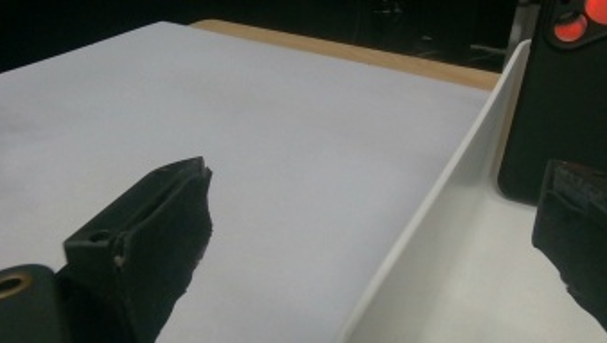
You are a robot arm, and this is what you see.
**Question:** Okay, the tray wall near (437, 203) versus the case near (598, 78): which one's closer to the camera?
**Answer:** Pretty sure it's the tray wall.

